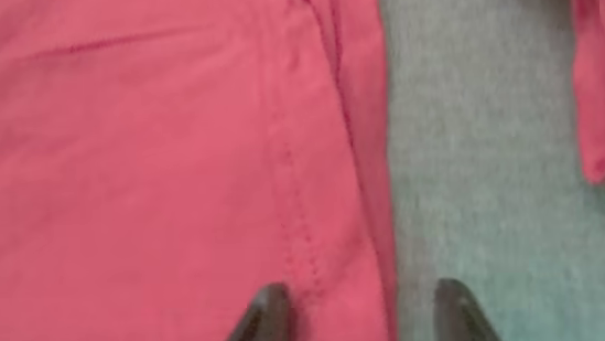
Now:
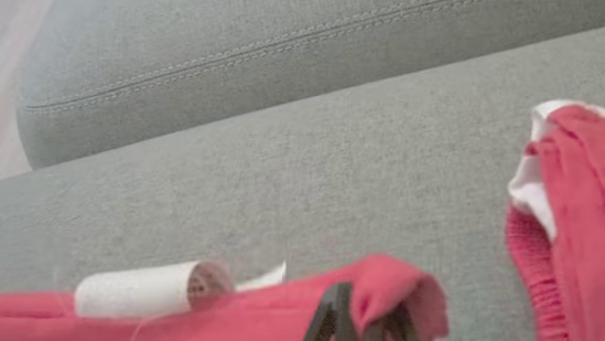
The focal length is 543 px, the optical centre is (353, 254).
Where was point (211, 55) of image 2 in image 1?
out of view
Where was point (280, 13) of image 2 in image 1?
out of view
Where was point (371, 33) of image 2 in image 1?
out of view
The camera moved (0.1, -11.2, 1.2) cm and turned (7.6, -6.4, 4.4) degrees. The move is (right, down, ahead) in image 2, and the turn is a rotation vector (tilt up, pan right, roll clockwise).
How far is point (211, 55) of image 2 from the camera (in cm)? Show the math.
In image 1: out of view, so can't triangulate
Depth by eye ~ 39.3 cm
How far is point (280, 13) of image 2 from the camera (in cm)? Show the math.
In image 1: out of view, so can't triangulate
Depth by eye ~ 38.1 cm
